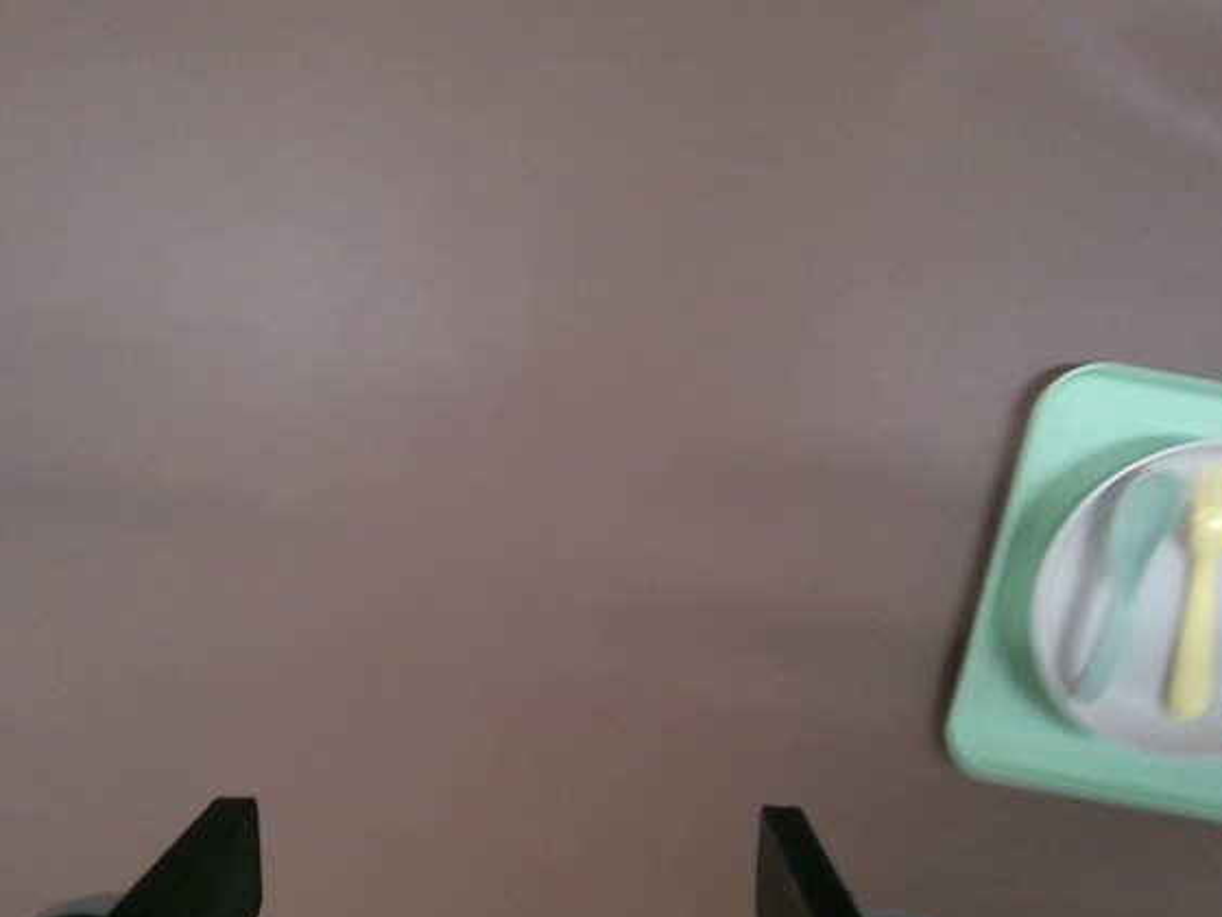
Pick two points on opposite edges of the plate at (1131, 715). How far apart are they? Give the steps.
Real size: about 17.5 cm
Edges: (1142, 459), (1142, 749)
Size in pixels = 749 - 459 = 290 px
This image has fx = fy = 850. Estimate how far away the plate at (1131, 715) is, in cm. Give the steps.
Distance = focal length * real size / size in pixels = 850 * 17.5 / 290 = 51.3 cm
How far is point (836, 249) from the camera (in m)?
0.50
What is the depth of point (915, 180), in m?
0.50
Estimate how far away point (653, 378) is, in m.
0.52
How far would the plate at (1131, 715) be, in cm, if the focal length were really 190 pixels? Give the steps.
Distance = focal length * real size / size in pixels = 190 * 17.5 / 290 = 11.5 cm
